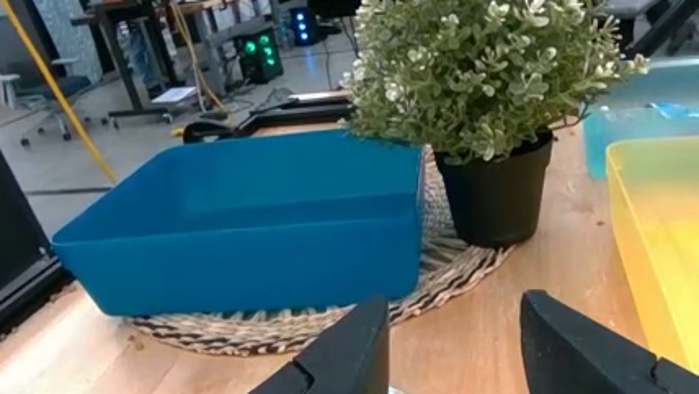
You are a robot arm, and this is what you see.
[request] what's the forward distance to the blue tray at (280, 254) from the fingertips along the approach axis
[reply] 8.5in.
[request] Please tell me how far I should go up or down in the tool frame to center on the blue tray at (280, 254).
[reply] 3.3in down.
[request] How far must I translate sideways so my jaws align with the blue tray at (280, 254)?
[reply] 3.5in to the left.
